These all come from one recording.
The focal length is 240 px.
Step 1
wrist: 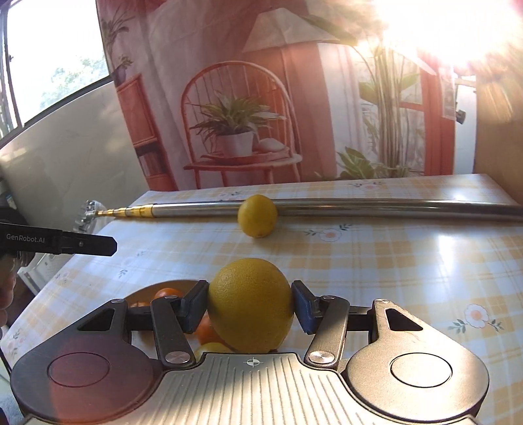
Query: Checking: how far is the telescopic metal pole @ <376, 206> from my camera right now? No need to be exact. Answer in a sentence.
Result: Looking through the camera, the telescopic metal pole @ <376, 206> is about 0.31 m away.
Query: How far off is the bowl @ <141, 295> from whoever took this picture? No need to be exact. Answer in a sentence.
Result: Seen from the camera, the bowl @ <141, 295> lies at a depth of 0.26 m.
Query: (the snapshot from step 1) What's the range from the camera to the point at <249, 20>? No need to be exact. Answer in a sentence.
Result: By my estimate, the point at <249, 20> is 0.52 m from the camera.
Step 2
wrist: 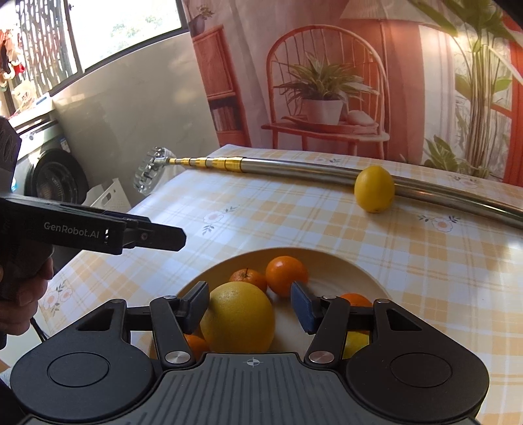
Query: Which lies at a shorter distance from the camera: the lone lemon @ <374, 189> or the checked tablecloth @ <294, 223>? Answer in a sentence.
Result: Depth-wise, of the lone lemon @ <374, 189> and the checked tablecloth @ <294, 223>, the nearer is the lone lemon.
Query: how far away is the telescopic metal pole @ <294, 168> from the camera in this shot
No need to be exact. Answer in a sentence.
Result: The telescopic metal pole @ <294, 168> appears at a camera distance of 0.39 m.
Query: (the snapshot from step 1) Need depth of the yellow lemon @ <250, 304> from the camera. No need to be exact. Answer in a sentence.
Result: The camera sees the yellow lemon @ <250, 304> at a depth of 0.11 m.
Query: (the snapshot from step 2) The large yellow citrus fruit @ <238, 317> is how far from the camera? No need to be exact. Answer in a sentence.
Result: The distance from the camera to the large yellow citrus fruit @ <238, 317> comes out to 0.12 m.
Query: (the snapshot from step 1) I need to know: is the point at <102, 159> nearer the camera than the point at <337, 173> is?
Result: nope
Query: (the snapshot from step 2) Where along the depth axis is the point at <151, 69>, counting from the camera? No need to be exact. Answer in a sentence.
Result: The camera is separated from the point at <151, 69> by 1.00 m.
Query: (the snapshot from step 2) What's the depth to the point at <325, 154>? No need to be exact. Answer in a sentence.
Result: Looking through the camera, the point at <325, 154> is about 0.48 m away.
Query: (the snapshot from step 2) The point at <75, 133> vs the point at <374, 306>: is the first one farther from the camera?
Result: yep
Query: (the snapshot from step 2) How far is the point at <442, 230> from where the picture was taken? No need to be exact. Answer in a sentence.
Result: The camera sees the point at <442, 230> at a depth of 0.24 m.
